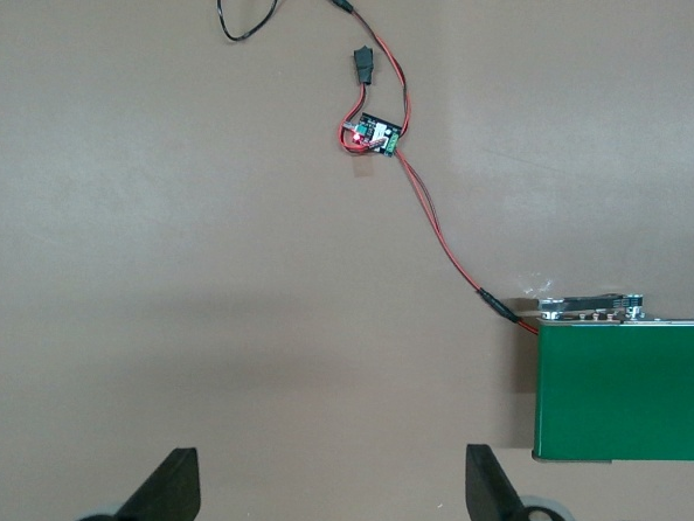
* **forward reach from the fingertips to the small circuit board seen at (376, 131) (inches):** 14.6
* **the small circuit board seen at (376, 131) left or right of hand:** right
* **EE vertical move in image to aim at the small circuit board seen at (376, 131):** up
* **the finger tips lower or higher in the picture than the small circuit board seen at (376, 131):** lower
